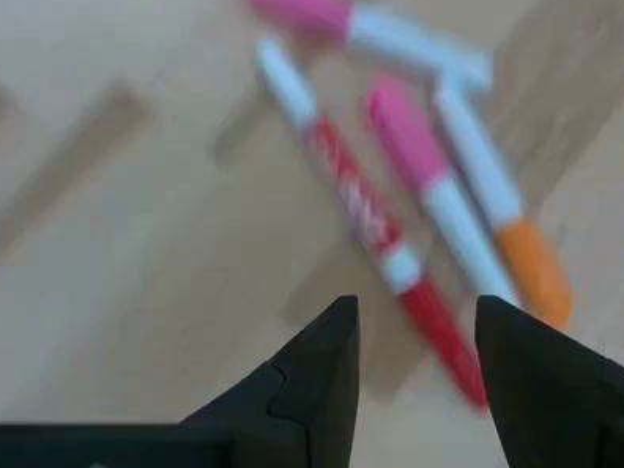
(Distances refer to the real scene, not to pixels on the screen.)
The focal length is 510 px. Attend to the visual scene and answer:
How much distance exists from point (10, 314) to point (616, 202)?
0.202m

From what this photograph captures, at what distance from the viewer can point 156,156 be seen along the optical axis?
0.560 ft

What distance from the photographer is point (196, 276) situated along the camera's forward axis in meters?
0.168

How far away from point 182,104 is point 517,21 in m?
0.120

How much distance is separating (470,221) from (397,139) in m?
0.036

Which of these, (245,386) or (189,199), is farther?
(189,199)

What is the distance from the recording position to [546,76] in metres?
0.171

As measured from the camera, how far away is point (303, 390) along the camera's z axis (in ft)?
0.220

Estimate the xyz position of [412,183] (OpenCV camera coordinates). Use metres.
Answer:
(0.033, -0.017, 0.167)

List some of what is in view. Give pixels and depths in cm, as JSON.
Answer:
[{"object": "red marker", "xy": [367, 230], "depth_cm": 16.7}]

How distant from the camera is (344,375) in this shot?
0.262 ft

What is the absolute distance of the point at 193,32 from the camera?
0.174 m

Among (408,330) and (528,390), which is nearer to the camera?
(528,390)

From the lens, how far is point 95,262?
0.169 metres

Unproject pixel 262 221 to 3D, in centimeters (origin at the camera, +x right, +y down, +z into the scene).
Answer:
(-1.6, -0.4, 16.9)

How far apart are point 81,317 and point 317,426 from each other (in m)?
0.126

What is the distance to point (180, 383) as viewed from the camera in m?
0.165
